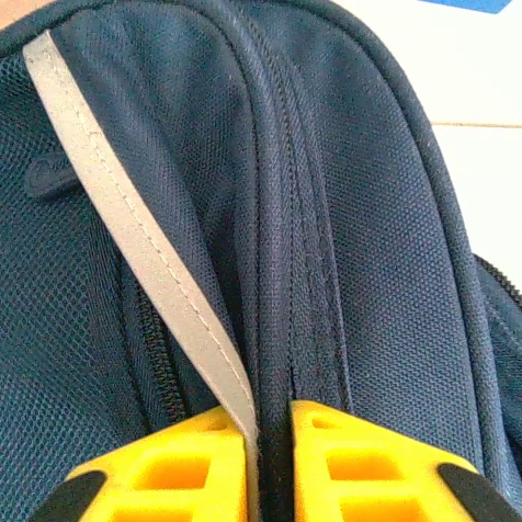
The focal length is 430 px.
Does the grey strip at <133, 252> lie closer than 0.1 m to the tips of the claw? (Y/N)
Y
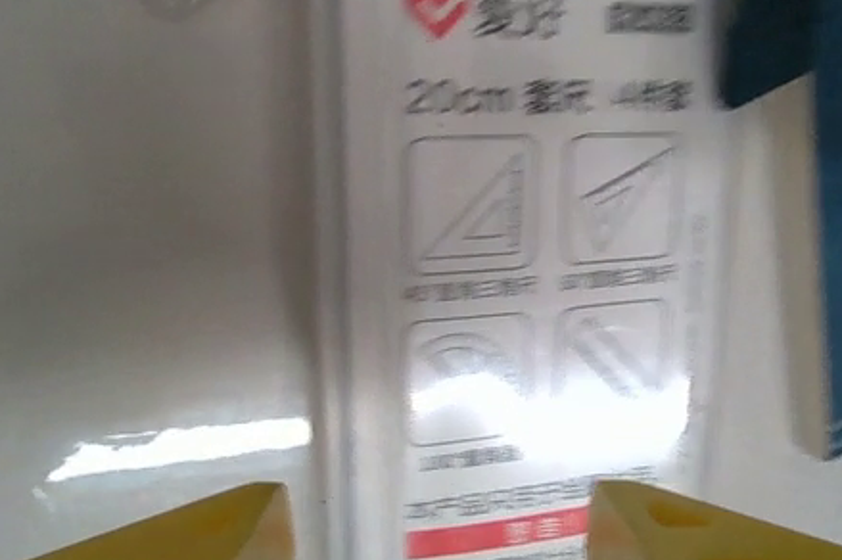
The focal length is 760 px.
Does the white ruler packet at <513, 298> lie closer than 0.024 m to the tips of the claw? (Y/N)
N
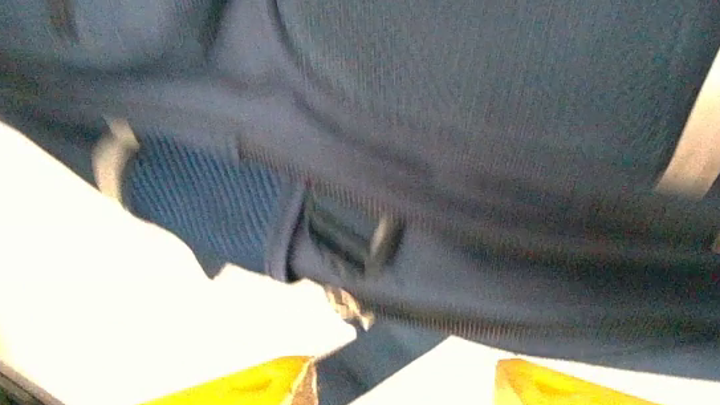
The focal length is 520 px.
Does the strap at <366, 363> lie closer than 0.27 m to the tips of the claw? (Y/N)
Y
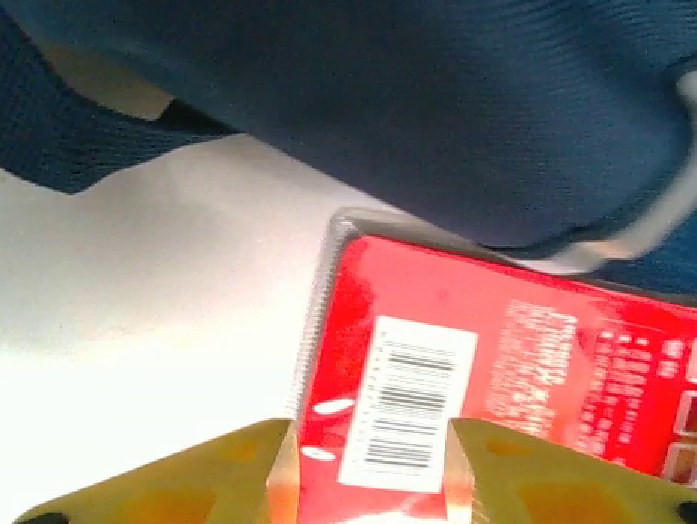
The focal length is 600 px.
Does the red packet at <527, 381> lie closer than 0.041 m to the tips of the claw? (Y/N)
N
